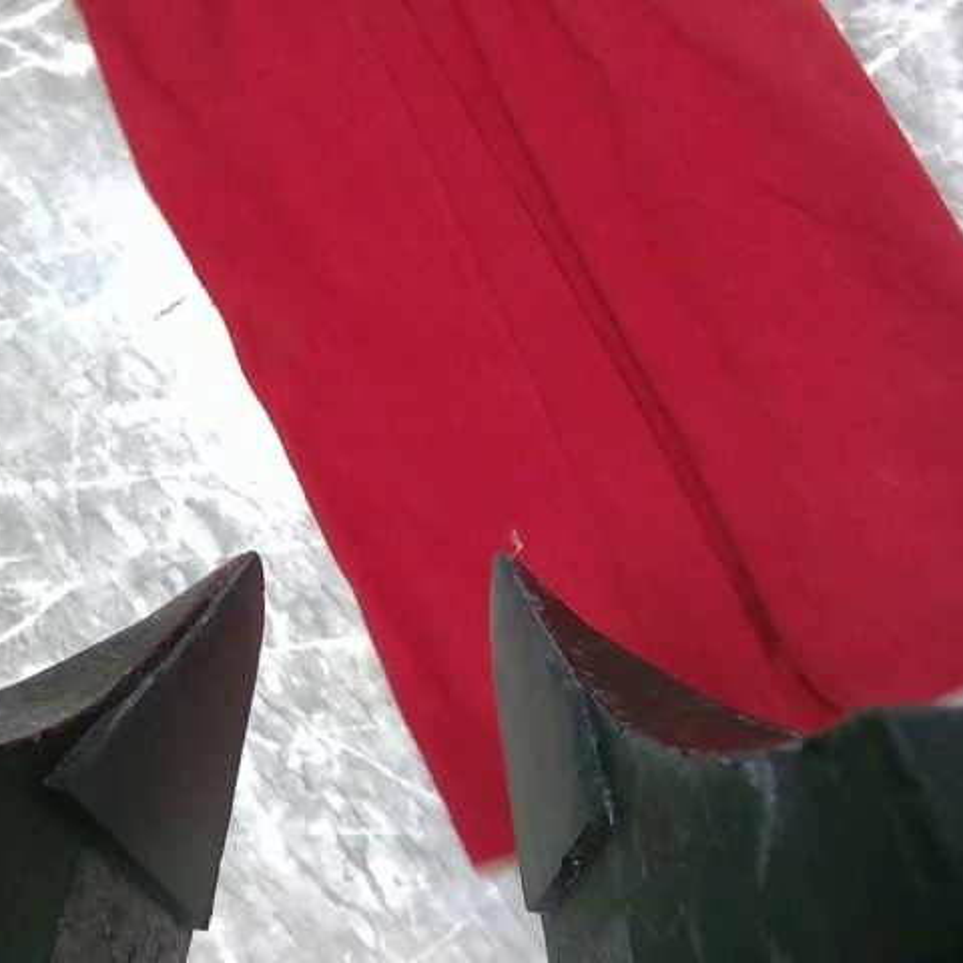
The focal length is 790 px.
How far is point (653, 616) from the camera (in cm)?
28.0
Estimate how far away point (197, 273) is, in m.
0.315
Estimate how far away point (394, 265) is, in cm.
29.4
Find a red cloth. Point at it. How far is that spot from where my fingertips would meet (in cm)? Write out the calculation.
Where the fingertips would meet: at (373, 575), depth ≈ 14.9 cm
Red cloth: at (600, 285), depth ≈ 27.6 cm
Forward = object depth - fingertip depth = 27.6 - 14.9 = 12.7 cm
Right of the fingertips ≈ 7.5 cm
Down from the fingertips ≈ -8.5 cm
Total distance = sqrt(forward^2 + right^2 + down^2) = sqrt(12.7^2 + 7.5^2 + (-8.5)^2) = 17.0 cm
